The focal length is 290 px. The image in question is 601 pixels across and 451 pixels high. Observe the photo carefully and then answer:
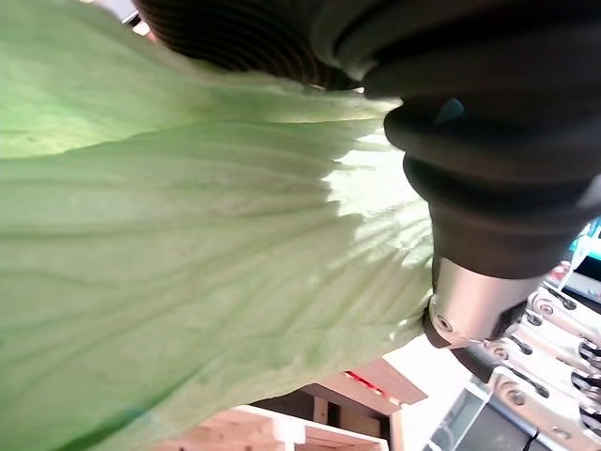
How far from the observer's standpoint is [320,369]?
0.16 m

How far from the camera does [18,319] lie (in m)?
0.07

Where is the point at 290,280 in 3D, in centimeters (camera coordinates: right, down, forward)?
(-0.6, 1.4, 10.9)

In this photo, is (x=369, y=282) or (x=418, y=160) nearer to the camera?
(x=418, y=160)

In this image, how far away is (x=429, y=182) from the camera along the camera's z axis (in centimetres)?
6.8

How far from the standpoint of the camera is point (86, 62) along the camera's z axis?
0.07m

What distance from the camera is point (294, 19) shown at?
0.321 feet

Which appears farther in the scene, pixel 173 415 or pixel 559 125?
pixel 173 415

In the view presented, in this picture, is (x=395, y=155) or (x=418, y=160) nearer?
(x=418, y=160)

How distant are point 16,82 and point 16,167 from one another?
21mm

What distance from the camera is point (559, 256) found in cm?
6.5

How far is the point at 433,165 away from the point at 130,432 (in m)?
0.10

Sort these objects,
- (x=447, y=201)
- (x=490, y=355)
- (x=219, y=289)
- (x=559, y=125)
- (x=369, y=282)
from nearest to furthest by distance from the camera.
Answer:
(x=559, y=125), (x=447, y=201), (x=219, y=289), (x=369, y=282), (x=490, y=355)

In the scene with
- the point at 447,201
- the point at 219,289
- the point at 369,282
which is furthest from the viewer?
the point at 369,282

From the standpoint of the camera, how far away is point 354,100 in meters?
0.11

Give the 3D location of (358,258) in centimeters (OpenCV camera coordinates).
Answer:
(2.1, 0.7, 12.4)

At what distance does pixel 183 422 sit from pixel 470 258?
94 mm

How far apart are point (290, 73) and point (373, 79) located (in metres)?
0.05

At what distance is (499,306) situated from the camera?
0.09 m

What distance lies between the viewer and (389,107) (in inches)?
4.74

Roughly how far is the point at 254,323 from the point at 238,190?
46mm

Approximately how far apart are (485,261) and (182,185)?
87mm

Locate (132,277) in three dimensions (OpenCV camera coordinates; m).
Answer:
(-0.048, 0.009, 0.081)
